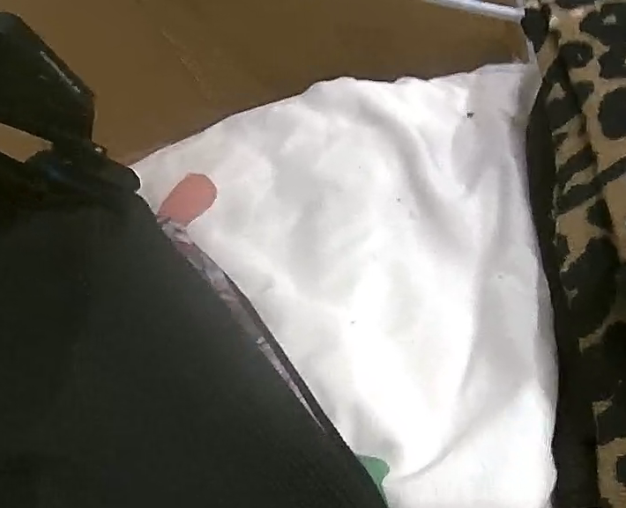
<question>Which of point (x=138, y=134) and point (x=354, y=496) is at the front, depth-wise?</question>
<answer>Of point (x=138, y=134) and point (x=354, y=496), the one in front from the camera's view is point (x=354, y=496).</answer>
<question>Which of point (x=114, y=68) and point (x=438, y=210) is at the front, depth-wise?</question>
<answer>Of point (x=114, y=68) and point (x=438, y=210), the one in front from the camera's view is point (x=438, y=210).</answer>
<question>Which of point (x=361, y=253) and point (x=598, y=33) is at the front, depth-wise?</question>
<answer>Of point (x=361, y=253) and point (x=598, y=33), the one in front from the camera's view is point (x=598, y=33).</answer>
<question>Find the depth of point (x=532, y=38).</question>
<answer>From the lens, point (x=532, y=38) is about 23.3cm away.</answer>
<question>Based on this photo, what's the distance between point (x=361, y=253) and point (x=138, y=134)?</question>
<answer>Point (x=361, y=253) and point (x=138, y=134) are 32.4cm apart.</answer>
<question>What's the as-the-crow-flies distance from point (x=598, y=33) to point (x=114, y=68)?</question>
<answer>The distance from point (x=598, y=33) to point (x=114, y=68) is 40.0cm.</answer>
